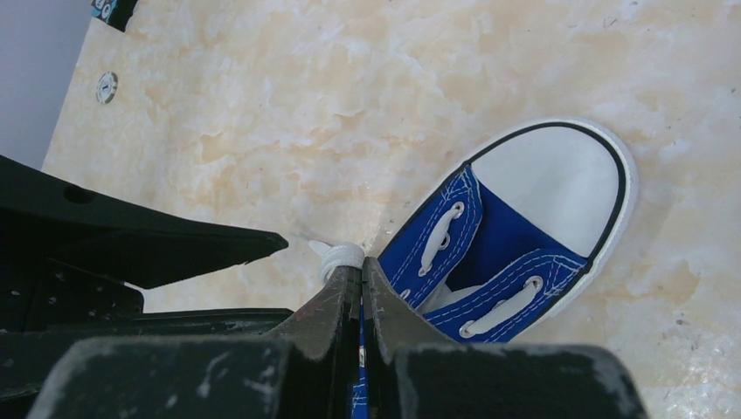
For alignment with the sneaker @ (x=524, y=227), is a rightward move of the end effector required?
Yep.

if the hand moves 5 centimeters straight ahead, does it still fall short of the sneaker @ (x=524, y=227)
Nope.

